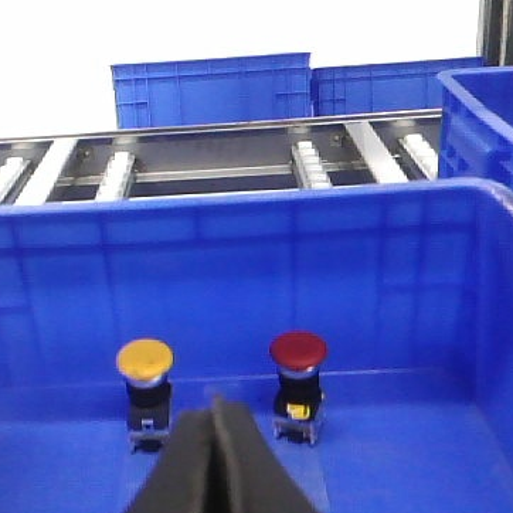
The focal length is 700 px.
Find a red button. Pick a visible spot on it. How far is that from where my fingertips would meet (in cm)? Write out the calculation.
Where the fingertips would meet: pixel (217, 460), depth ≈ 11.7 cm
Red button: pixel (299, 349), depth ≈ 47.7 cm
Ahead = object depth − fingertip depth = 47.7 − 11.7 = 36.0 cm
Right of the fingertips ≈ 6.5 cm
Down from the fingertips ≈ 2.3 cm
Distance = √(ahead² + right² + down²) = √(36.0² + 6.5² + 2.3²) = 36.7 cm
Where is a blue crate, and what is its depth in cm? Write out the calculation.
Position in the image: (252, 87)
Edge pixels: (117, 97), (307, 84)
Apparent size = √((307 − 117)² + (97 − 84)²) = 190 px
Actual size ≈ 41.7 cm
Distance = focal length × actual size / apparent size = 700 × 41.7 / 190 = 153.6 cm
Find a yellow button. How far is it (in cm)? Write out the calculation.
Position in the image: (145, 359)
Edge pixels: (116, 359), (172, 359)
Apparent size = 172 − 116 = 56 px
Actual size ≈ 3.8 cm
Distance = focal length × actual size / apparent size = 700 × 3.8 / 56 = 47.5 cm
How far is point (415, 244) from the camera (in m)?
0.515
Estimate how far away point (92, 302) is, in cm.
53.7
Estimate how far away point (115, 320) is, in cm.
54.5
